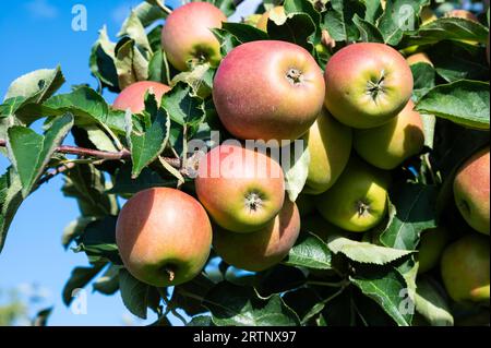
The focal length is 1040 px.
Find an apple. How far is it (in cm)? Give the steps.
Pixel: (268, 91)
Opposite edges: (213, 93), (324, 88)
Apparent span = √((324 - 213)² + (93 - 88)²) = 111 px
Physical span ≈ 7.9 cm
Distance from the camera = focal length × physical span / apparent span = 1040 × 7.9 / 111 = 74.0 cm
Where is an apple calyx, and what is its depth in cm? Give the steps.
Pixel: (375, 86)
Opposite edges: (371, 97), (383, 71)
Apparent span = √((383 - 371)² + (97 - 71)²) = 29 px
Physical span ≈ 2.2 cm
Distance from the camera = focal length × physical span / apparent span = 1040 × 2.2 / 29 = 78.9 cm
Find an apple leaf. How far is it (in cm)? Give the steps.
Pixel: (247, 308)
Opposite edges: (204, 299), (298, 319)
Apparent span = √((298 - 204)² + (319 - 299)²) = 96 px
Physical span ≈ 7.4 cm
Distance from the camera = focal length × physical span / apparent span = 1040 × 7.4 / 96 = 80.2 cm
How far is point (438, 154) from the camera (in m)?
0.895
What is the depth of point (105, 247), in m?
0.823
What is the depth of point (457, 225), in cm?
88.5
